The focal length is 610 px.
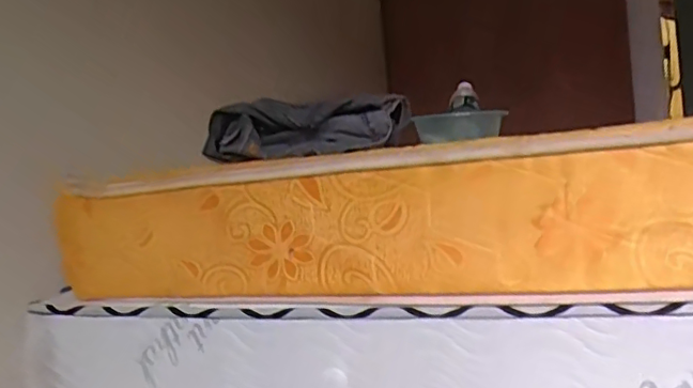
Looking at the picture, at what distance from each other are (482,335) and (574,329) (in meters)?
0.10

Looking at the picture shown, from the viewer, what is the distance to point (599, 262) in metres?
0.67

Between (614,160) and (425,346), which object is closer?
(614,160)

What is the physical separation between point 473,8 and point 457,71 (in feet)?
0.86

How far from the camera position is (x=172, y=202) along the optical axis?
0.85m

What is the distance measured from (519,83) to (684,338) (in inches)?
80.15

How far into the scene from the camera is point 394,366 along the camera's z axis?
0.79 metres

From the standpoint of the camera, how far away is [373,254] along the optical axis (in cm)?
75.8

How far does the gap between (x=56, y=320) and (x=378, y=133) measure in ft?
1.84

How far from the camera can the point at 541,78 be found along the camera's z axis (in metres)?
2.58

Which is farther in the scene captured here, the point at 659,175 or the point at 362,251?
the point at 362,251

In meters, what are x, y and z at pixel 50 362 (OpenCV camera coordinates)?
(-0.453, 0.259, 0.932)

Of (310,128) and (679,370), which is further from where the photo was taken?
(310,128)

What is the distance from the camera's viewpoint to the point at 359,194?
76.2cm

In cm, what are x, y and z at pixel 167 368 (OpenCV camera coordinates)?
(-25.9, 25.2, 88.2)

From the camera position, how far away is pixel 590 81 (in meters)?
2.74

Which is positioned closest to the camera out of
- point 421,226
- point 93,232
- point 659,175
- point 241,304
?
point 659,175

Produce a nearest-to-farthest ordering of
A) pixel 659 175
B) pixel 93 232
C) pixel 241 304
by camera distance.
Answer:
pixel 659 175 < pixel 241 304 < pixel 93 232

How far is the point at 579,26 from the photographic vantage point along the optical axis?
260.6 centimetres

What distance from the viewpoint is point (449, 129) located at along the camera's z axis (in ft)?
3.91

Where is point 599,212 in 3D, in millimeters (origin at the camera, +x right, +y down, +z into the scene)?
(277, 20, 669)

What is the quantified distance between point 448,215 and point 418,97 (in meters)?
1.92

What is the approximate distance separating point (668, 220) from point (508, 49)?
6.471ft
